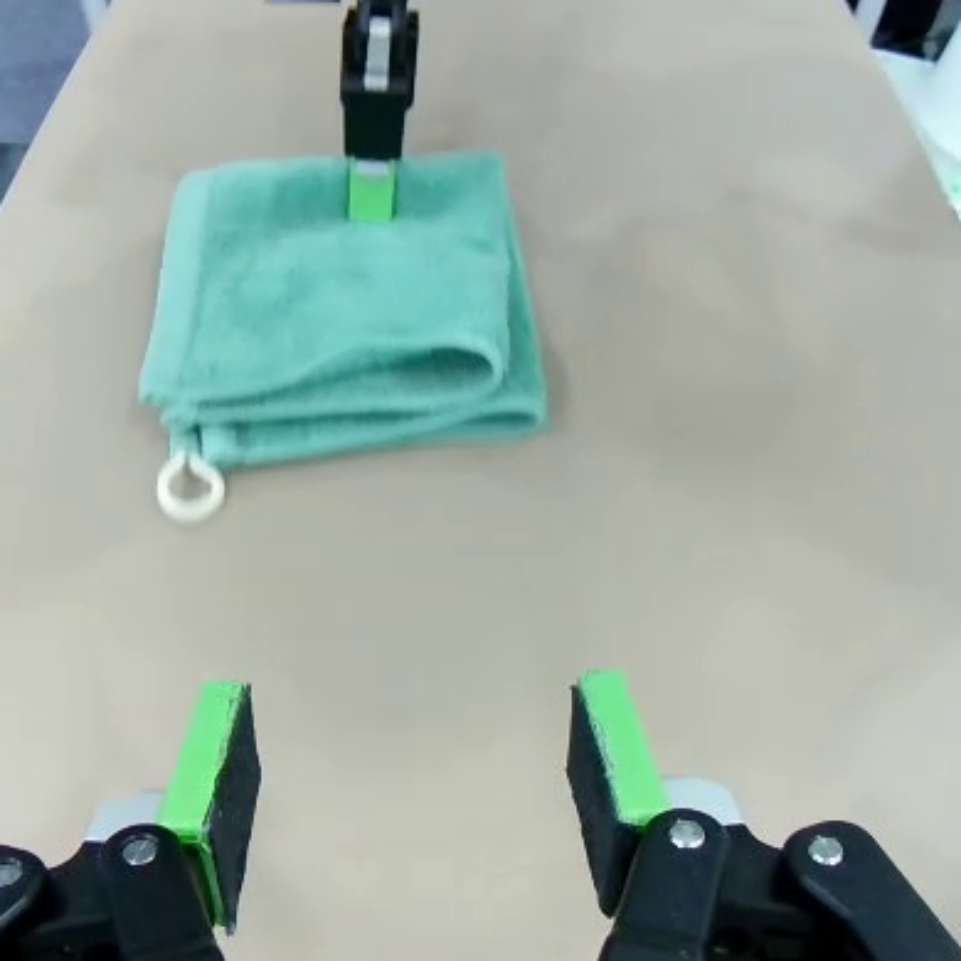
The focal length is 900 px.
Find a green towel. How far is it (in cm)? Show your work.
Position in the image: (311, 331)
Opposite edges: (154, 323), (527, 285)
Size in pixels = √((527 − 154)² + (323 − 285)²) = 375 px
True size ≈ 17.8 cm
Depth = focal length × true size ÷ size in pixels = 900 × 17.8 ÷ 375 = 42.7 cm
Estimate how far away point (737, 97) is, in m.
0.54
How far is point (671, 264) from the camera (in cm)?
45.4
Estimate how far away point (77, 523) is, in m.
0.38
